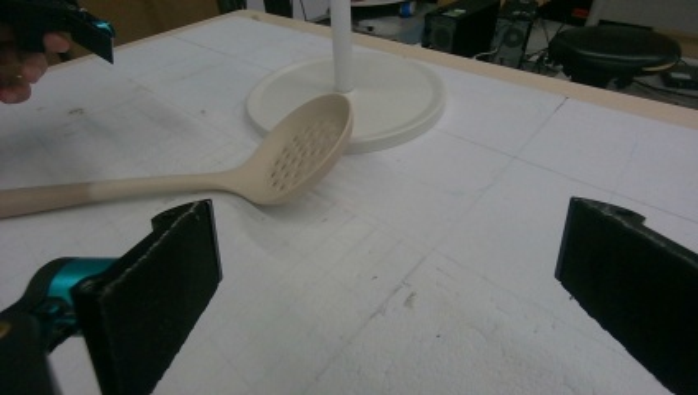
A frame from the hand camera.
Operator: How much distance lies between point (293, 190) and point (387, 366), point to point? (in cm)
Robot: Approximately 12.0 cm.
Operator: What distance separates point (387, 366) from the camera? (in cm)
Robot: 17.2 cm or so.
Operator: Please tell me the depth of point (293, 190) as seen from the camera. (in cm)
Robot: That's 23.6 cm.
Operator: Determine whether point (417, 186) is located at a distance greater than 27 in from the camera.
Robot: no
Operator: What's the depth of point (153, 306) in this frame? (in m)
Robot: It's about 0.064 m away.
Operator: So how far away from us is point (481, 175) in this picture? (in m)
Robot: Close to 0.276 m.
